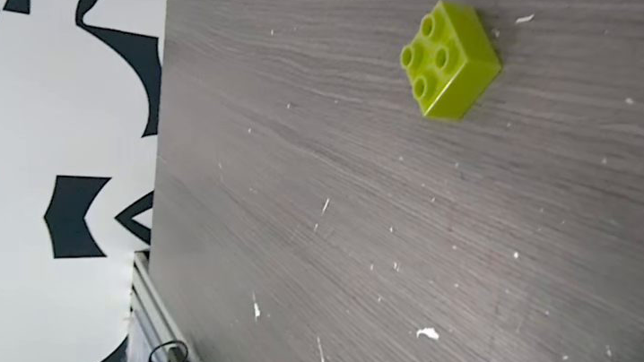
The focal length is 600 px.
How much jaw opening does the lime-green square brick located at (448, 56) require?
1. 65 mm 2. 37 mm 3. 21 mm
2.
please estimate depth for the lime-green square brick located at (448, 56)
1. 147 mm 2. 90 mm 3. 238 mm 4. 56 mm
3.
